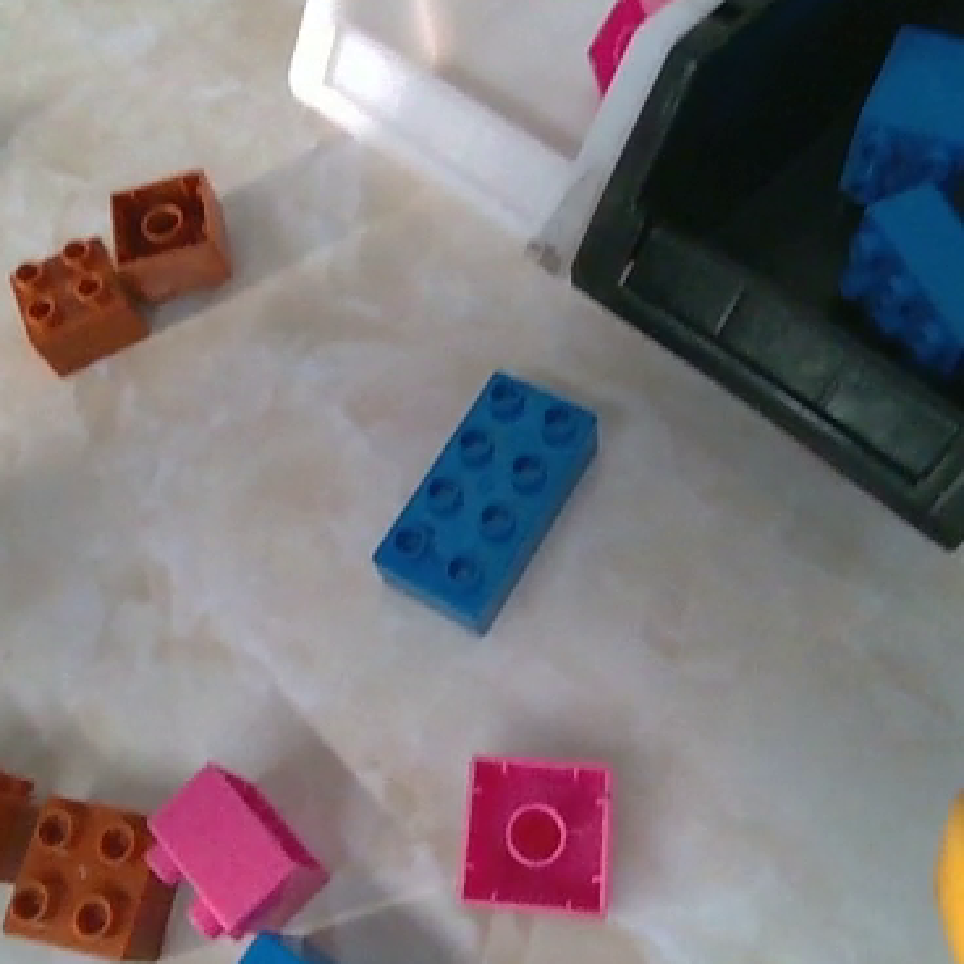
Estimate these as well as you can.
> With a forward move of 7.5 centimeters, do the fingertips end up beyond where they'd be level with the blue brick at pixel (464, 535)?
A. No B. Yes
A. No
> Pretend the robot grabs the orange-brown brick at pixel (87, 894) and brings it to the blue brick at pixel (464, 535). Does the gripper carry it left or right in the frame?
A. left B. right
B. right
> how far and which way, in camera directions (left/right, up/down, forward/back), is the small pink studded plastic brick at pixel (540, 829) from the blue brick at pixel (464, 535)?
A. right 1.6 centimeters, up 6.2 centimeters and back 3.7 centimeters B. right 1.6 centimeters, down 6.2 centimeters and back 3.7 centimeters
B. right 1.6 centimeters, down 6.2 centimeters and back 3.7 centimeters
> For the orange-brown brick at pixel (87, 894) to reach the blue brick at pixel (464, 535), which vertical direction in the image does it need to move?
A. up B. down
A. up
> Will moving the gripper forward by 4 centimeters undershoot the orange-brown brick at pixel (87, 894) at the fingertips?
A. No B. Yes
B. Yes
